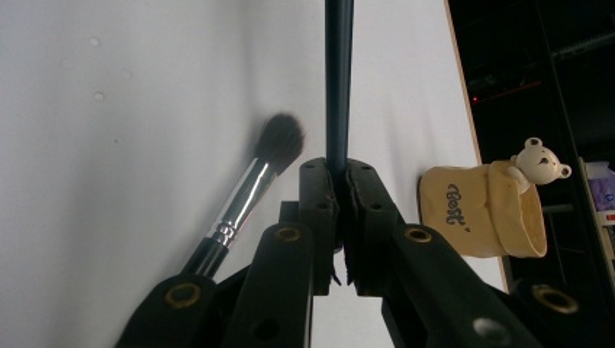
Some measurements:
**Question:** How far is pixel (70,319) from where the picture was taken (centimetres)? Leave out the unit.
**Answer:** 9.8

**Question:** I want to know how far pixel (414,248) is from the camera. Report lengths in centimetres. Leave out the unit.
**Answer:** 6.7

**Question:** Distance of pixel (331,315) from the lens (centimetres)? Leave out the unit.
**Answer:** 17.6

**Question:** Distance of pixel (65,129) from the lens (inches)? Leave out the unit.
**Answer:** 4.2

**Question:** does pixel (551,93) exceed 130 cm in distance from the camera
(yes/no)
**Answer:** no

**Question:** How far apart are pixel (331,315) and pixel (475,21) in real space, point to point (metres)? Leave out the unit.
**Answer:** 1.482

